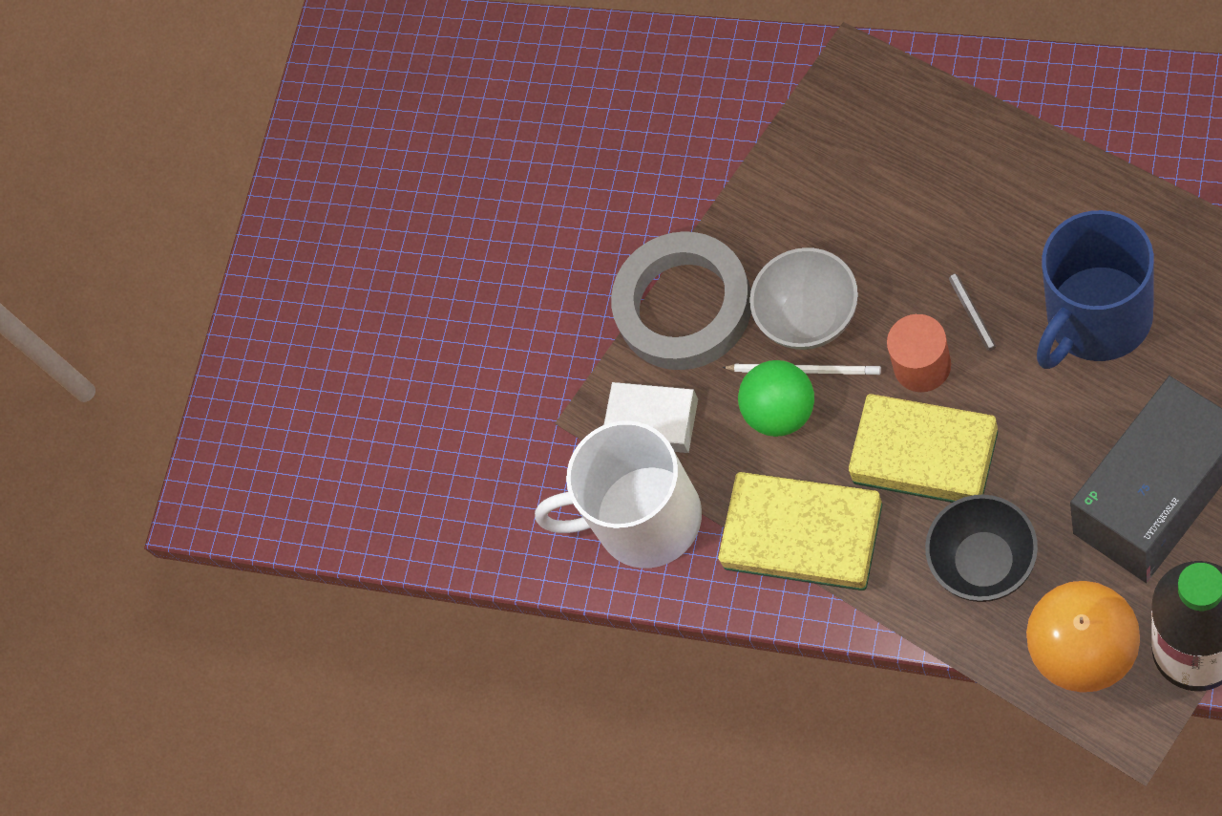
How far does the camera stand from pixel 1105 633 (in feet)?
5.221

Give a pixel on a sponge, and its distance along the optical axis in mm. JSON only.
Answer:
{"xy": [922, 449], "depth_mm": 1716}

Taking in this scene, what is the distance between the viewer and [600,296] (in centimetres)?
186.2

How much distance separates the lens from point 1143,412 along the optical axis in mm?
1642

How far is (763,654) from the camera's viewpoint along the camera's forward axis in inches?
102.93

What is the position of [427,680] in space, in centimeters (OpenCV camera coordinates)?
(-22.2, 33.0, 269.5)

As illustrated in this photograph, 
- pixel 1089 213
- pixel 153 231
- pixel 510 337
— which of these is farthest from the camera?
pixel 153 231

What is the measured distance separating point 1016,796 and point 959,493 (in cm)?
89.1

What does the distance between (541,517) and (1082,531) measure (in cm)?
41.0

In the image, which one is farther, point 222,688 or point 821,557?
point 222,688

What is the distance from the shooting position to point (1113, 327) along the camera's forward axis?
1.685m

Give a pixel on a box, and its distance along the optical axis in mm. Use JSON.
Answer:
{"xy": [656, 410], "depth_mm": 1787}

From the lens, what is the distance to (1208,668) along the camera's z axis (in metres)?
1.576

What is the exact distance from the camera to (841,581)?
67.11 inches

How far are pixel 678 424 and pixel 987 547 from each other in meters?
0.263

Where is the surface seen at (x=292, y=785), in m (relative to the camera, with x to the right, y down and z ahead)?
(-0.383, 0.455, 2.683)

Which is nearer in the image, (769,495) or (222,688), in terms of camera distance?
(769,495)

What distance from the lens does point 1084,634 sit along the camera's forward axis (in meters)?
1.592

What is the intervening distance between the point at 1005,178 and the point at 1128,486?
318 millimetres
